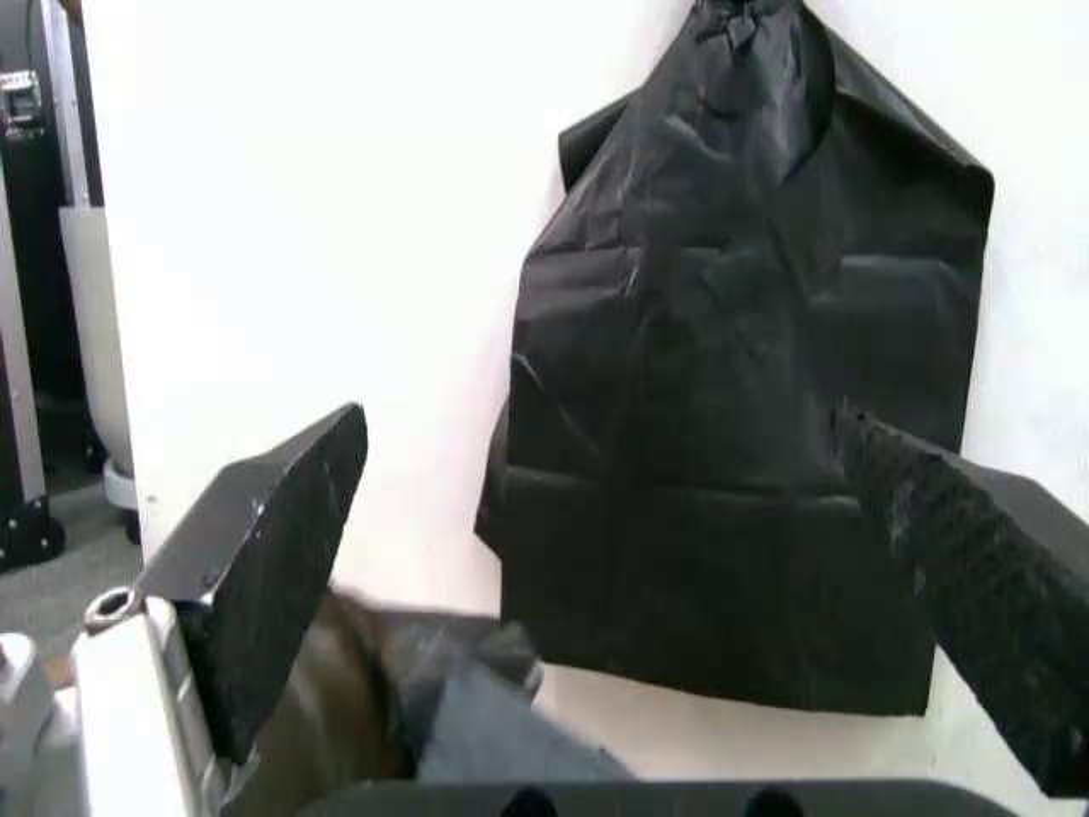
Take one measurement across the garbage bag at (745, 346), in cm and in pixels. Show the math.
True size ≈ 29.5 cm
Endpoints: (516, 316), (968, 377)
Size in the image = sqrt((968 - 516)^2 + (377 - 316)^2) = 456 px
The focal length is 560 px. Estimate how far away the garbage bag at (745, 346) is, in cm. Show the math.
Depth = focal length * true size / size in the image = 560 * 29.5 / 456 = 36.2 cm
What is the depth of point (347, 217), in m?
0.523
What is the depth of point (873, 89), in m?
0.325
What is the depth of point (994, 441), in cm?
33.5
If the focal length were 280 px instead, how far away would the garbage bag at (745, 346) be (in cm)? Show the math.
Depth = focal length * true size / size in the image = 280 * 29.5 / 456 = 18.1 cm
